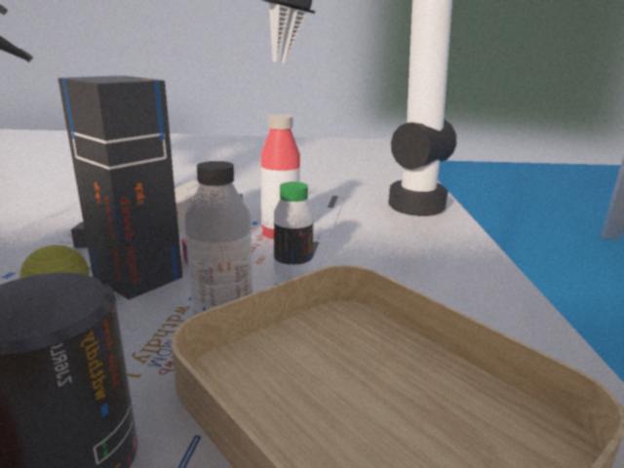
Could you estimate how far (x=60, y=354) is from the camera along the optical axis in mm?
211

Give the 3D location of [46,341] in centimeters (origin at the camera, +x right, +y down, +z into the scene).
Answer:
(-11.9, 4.8, 20.6)

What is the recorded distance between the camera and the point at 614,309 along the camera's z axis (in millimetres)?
2186

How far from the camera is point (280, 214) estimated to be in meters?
0.476

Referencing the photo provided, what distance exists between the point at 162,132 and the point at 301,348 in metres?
0.233

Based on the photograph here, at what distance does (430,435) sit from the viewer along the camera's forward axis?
0.297 metres

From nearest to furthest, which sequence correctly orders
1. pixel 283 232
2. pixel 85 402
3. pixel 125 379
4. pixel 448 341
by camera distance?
pixel 85 402
pixel 125 379
pixel 448 341
pixel 283 232

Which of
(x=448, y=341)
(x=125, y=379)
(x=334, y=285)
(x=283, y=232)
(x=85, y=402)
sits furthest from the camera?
(x=283, y=232)

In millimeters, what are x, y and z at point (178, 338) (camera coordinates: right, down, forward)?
(-96, 75, 331)

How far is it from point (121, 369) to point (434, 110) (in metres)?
0.546

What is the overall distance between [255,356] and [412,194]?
0.402m

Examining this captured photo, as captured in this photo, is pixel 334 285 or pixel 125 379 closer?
pixel 125 379

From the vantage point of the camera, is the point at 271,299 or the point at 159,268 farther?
the point at 159,268

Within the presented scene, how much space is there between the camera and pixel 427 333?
39.4 centimetres

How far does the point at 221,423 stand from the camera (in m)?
0.271

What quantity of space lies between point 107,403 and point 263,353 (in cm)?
14.7

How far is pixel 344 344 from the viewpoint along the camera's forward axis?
384 mm

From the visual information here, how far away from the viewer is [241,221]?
376 mm

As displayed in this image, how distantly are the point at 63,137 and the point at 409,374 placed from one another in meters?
1.122

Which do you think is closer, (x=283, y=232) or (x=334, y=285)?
(x=334, y=285)

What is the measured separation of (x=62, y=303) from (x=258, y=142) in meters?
0.970

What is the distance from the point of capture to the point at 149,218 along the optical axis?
0.439 m

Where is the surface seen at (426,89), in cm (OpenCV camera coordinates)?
(15.9, -20.1, 64.2)
